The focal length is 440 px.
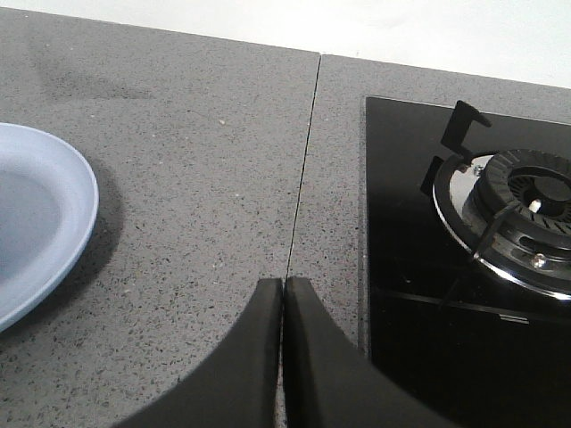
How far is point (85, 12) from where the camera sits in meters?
0.591

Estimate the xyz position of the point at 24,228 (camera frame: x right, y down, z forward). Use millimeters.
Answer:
(-188, 21, 319)

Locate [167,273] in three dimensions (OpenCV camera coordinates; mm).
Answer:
(-84, 52, 311)

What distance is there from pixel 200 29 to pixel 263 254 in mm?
379

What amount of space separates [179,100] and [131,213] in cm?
17.2

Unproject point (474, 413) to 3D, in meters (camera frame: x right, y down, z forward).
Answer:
(0.106, 0.122, 0.253)

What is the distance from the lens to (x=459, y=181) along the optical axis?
39.4 centimetres

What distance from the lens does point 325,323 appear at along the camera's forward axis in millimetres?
92

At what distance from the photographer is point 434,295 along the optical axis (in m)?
0.310

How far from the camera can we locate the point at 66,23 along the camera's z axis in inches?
22.84

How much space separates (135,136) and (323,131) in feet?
0.608

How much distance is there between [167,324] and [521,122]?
41.6 centimetres

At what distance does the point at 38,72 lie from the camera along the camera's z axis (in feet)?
1.597

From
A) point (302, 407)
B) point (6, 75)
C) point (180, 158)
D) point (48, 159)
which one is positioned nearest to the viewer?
point (302, 407)

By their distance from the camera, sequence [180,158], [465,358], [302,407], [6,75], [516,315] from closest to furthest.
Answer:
[302,407] → [465,358] → [516,315] → [180,158] → [6,75]

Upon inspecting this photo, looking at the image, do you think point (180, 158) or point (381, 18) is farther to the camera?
point (381, 18)

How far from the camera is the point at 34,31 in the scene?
55.5 cm

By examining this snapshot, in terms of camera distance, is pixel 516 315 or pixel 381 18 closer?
pixel 516 315

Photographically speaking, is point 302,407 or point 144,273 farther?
point 144,273

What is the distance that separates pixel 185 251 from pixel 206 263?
0.019 metres

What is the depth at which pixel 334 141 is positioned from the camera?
44.6 cm

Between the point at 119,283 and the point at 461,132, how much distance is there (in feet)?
1.044

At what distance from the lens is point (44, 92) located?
0.460 metres
